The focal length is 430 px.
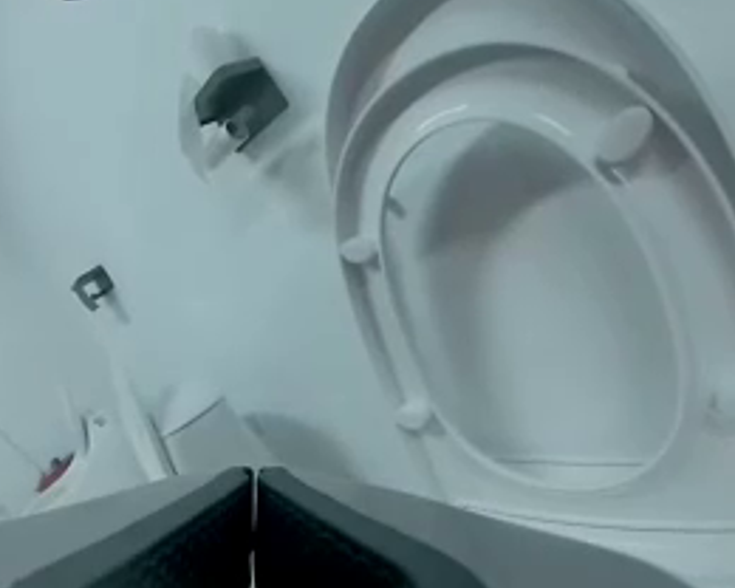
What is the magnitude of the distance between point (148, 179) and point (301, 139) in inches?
19.81

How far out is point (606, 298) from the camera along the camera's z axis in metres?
0.340

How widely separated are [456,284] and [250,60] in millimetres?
472

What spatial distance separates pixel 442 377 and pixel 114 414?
1540 mm

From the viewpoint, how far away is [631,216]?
24.7cm

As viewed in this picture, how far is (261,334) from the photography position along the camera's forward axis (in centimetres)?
100.5

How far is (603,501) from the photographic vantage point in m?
0.348

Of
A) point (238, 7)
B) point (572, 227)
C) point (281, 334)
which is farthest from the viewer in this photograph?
point (281, 334)

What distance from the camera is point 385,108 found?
1.061 ft

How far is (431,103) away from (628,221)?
0.513ft

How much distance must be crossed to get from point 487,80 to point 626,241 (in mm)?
159

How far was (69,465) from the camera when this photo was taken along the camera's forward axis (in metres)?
1.658

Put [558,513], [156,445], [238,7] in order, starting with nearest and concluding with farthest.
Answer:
[558,513], [238,7], [156,445]

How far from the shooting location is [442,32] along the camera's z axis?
340 mm

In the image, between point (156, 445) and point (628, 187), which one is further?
point (156, 445)

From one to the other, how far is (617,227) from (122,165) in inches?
42.07

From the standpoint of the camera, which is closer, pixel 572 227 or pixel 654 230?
pixel 654 230

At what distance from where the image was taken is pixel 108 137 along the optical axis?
0.921m

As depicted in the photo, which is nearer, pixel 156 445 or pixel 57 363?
pixel 156 445

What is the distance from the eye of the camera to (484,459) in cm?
39.8

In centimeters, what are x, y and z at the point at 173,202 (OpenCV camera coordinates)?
(-44.9, -21.3, 91.5)

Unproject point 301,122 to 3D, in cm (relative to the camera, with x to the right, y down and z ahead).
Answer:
(-9.8, -27.0, 63.7)

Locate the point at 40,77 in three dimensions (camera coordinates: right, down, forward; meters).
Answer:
(-0.956, -0.645, 0.942)
